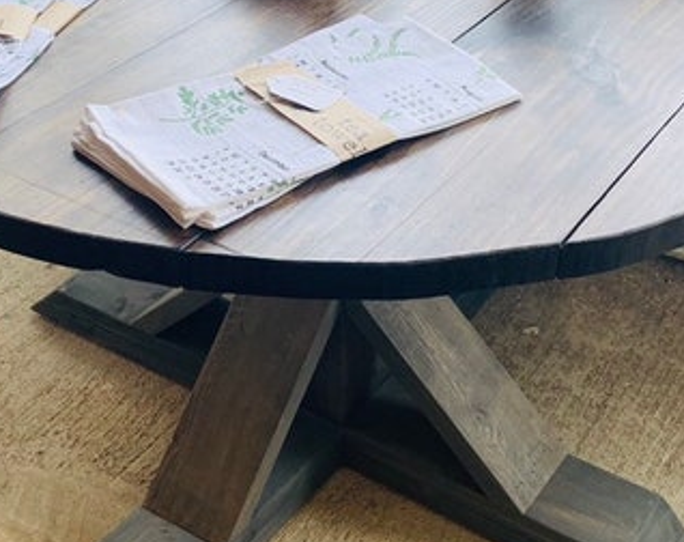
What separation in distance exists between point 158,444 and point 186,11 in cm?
69

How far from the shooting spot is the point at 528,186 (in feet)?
3.52

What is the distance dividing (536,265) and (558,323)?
100 cm

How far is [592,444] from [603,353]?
21 centimetres

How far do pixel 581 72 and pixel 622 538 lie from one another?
0.61 meters

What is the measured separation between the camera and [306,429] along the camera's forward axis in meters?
1.68

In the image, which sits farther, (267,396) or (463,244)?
(267,396)

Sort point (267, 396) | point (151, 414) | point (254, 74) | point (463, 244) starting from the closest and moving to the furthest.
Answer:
point (463, 244), point (254, 74), point (267, 396), point (151, 414)

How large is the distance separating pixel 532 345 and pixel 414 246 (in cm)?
99

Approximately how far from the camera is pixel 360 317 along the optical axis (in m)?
1.47

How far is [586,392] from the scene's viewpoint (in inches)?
73.0

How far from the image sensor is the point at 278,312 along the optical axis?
1433 mm

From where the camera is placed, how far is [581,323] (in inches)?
78.2

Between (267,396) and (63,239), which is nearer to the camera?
(63,239)

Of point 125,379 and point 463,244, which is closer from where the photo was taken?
point 463,244

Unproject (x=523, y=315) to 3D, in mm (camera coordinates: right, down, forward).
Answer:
(301, 73, 2003)

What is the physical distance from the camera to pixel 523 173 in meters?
1.09

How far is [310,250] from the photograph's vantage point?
99 cm

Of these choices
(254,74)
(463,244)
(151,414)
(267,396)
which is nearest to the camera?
(463,244)

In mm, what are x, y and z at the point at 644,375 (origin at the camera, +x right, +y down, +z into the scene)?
(471, 162, 1889)

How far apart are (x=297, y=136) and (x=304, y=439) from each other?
0.66 m

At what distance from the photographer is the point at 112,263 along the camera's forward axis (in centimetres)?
101

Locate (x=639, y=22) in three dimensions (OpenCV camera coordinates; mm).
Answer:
(328, -274, 1325)
